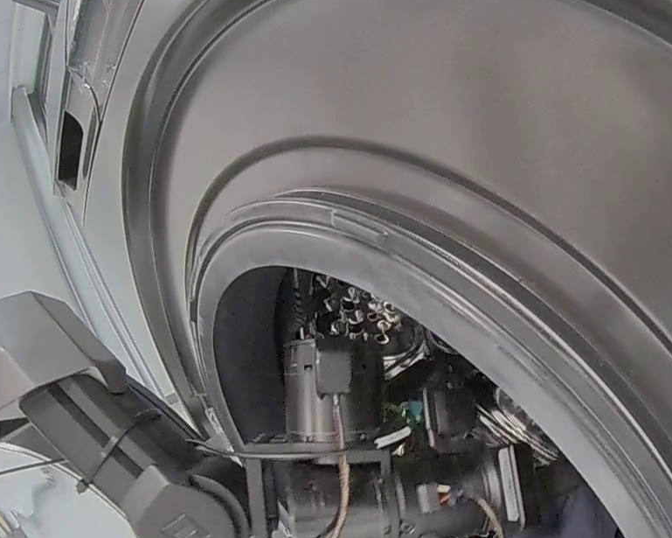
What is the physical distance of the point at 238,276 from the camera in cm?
20.3

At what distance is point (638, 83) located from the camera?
6.2 centimetres

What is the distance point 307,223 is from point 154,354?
0.299 meters

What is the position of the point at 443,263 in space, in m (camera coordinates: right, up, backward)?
(0.026, 0.002, -0.110)

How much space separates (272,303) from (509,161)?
21.2cm

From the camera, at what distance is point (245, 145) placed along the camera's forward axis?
0.170 meters

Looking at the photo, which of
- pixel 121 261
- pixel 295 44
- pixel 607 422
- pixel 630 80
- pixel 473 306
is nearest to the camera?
pixel 630 80

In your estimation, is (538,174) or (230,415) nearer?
(538,174)

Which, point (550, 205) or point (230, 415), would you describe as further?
point (230, 415)

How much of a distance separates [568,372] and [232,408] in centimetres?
25.2

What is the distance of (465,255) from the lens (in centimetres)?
10.8

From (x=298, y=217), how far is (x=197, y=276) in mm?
105

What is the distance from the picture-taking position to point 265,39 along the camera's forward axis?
0.136m

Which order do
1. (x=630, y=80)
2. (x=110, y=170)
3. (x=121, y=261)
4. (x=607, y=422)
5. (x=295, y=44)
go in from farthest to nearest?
(x=121, y=261)
(x=110, y=170)
(x=295, y=44)
(x=607, y=422)
(x=630, y=80)

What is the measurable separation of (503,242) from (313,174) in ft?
0.222

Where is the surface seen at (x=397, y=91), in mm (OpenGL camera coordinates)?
(12, 42, -107)

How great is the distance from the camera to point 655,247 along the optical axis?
0.227 feet

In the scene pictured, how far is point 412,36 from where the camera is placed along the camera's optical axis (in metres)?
0.096

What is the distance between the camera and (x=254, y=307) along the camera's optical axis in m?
0.271

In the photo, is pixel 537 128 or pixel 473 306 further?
pixel 473 306

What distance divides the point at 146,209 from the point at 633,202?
0.837ft

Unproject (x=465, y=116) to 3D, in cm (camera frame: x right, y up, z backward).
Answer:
(2.5, 3.3, -9.4)

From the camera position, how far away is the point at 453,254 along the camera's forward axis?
0.109 metres
